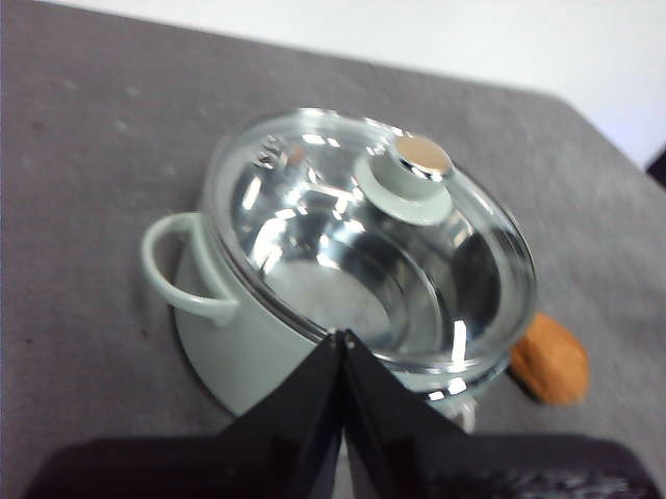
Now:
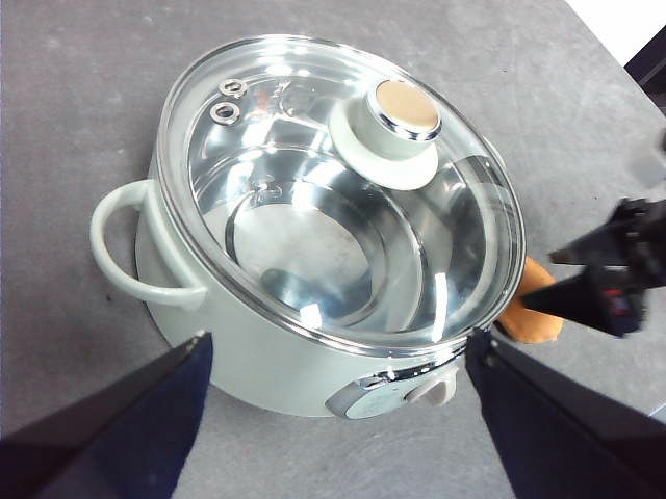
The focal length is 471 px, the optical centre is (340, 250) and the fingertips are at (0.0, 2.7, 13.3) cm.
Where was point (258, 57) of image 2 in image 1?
[295, 128]
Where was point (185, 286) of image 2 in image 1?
[219, 298]
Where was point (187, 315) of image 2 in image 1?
[218, 333]
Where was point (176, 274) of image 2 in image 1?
[212, 291]
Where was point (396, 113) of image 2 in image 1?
[413, 158]
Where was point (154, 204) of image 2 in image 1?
[198, 232]
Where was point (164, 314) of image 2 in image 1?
[197, 340]
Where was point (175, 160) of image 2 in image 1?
[220, 198]
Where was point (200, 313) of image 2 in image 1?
[229, 332]
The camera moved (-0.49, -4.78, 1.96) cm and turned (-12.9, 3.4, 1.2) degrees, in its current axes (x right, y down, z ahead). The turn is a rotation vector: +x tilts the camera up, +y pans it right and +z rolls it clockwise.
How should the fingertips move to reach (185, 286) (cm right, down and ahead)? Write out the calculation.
Same point in image 1: (219, 298)
Lens distortion: small
Corrected for the turn = (219, 298) rotated by (12.9, -3.4, -1.2) degrees = (188, 194)
Parallax in y = 194 − 286 = -92 px
Pixels from centre = 194 − 250 = -56 px
Depth = (focal length × move down − pixels from centre × move ahead) / parallax = (471 × (-4.78) − (-56) × 1.96) / (-92) = (-2251.38 − (-109.76)) / (-92) = -2141.62 / (-92) = 23.3 cm
Right of the camera = (x − centre x) × depth / focal length = (185 − 340) × 23.3 / 471 = -7.7 cm
Down from the camera = (y − centre y) × depth / focal length = (286 − 250) × 23.3 / 471 = 1.8 cm
Offset = (right, down, depth) − fingertips = (-7.7, 1.8, 23.3) − (0.0, 2.7, 13.3) = (-7.7, -0.9, 10.0) cm
Between the fingers? no
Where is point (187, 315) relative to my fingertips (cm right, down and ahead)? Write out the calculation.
Same point in image 1: (218, 333)
Lens distortion: small
Corrected for the turn = (218, 333) rotated by (12.9, -3.4, -1.2) degrees = (190, 229)
Parallax in y = 229 − 315 = -86 px
Pixels from centre = 229 − 250 = -21 px
Depth = (focal length × move down − pixels from centre × move ahead) / parallax = (471 × (-4.78) − (-21) × 1.96) / (-86) = (-2251.38 − (-41.16)) / (-86) = -2210.22 / (-86) = 25.7 cm
Right of the camera = (x − centre x) × depth / focal length = (187 − 340) × 25.7 / 471 = -8.3 cm
Down from the camera = (y − centre y) × depth / focal length = (315 − 250) × 25.7 / 471 = 3.5 cm
Offset = (right, down, depth) − fingertips = (-8.3, 3.5, 25.7) − (0.0, 2.7, 13.3) = (-8.3, 0.8, 12.4) cm
Between the fingers? no
